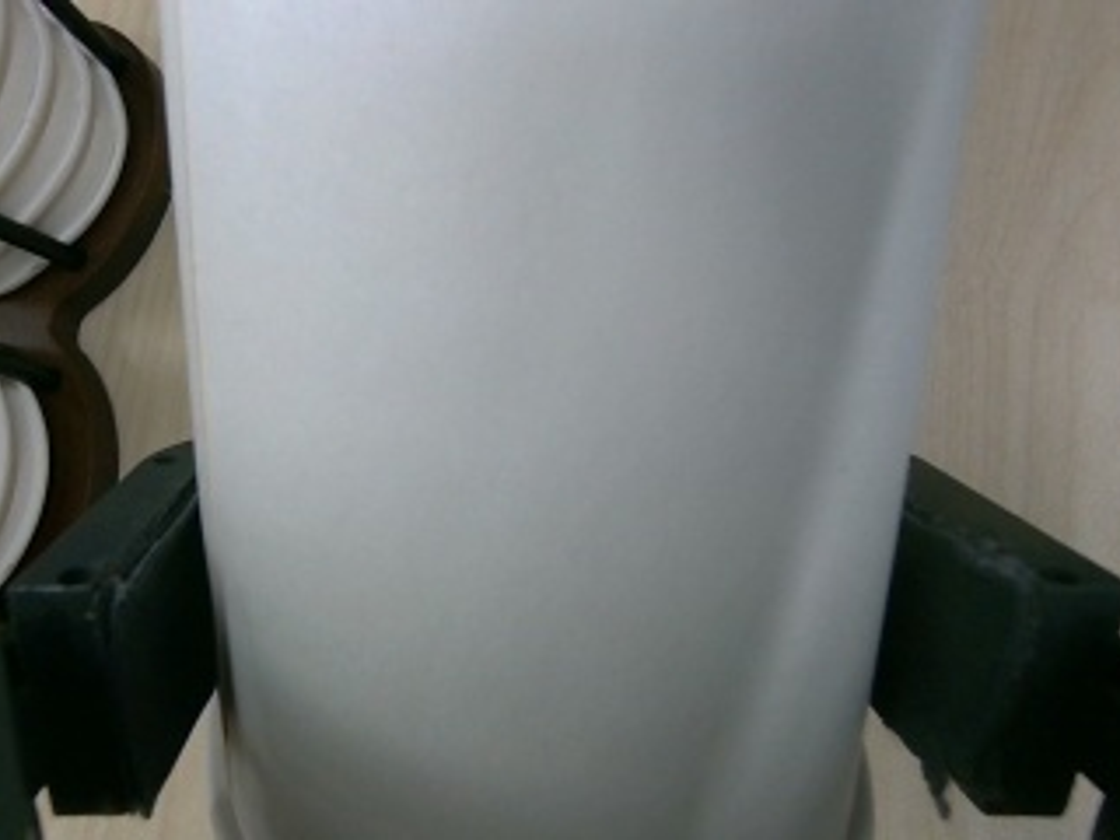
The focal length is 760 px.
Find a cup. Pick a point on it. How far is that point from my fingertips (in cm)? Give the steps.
Where the fingertips would meet: pixel (523, 471), depth ≈ 11.4 cm
Cup: pixel (558, 351), depth ≈ 5.8 cm
Ahead = object depth − fingertip depth = 5.8 − 11.4 = -5.6 cm
Right of the fingertips ≈ -0.2 cm
Down from the fingertips ≈ -1.3 cm
Distance = √(ahead² + right² + down²) = √((-5.6)² + (-0.2)² + (-1.3)²) = 5.8 cm
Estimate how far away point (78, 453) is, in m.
0.207
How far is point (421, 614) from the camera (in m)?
0.065
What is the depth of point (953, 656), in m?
0.072
